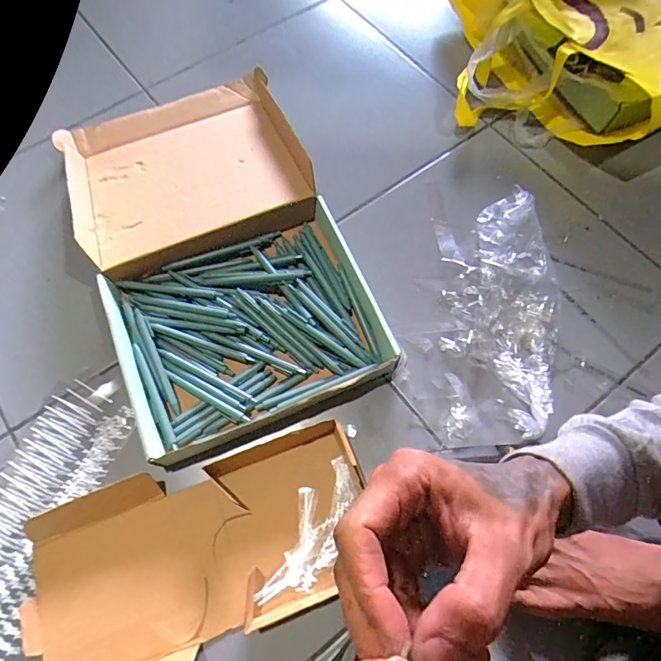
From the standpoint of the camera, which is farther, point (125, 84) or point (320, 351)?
point (125, 84)

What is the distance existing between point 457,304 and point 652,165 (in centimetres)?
39.8

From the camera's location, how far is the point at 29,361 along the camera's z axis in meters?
0.573

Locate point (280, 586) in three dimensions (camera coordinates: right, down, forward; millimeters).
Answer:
(-53, 270, 484)

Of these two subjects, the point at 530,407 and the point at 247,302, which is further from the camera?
the point at 247,302

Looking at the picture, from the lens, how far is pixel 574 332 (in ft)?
1.880

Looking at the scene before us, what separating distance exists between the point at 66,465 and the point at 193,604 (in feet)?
0.700

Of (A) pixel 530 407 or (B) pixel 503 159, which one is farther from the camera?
(B) pixel 503 159

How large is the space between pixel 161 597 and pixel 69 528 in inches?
4.86

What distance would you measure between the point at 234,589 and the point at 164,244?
1.357 feet

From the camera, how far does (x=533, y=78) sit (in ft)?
2.243

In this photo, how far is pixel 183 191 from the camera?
0.623 m

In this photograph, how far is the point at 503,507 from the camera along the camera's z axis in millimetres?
214

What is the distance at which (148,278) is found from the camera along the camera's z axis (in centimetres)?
58.9

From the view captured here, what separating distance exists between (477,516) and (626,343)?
1.576ft

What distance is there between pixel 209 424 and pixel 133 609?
7.84 inches

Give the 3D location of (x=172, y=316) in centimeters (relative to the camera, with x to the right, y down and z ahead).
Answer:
(-19.7, -1.8, 57.2)

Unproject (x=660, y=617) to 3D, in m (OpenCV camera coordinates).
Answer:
(0.292, 0.254, 0.406)

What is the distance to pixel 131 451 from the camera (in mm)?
532

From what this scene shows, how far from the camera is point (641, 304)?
593 mm

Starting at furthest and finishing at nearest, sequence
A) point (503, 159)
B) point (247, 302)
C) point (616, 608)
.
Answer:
point (503, 159)
point (247, 302)
point (616, 608)

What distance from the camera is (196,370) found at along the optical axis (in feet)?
1.818

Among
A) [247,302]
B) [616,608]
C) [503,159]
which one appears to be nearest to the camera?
[616,608]
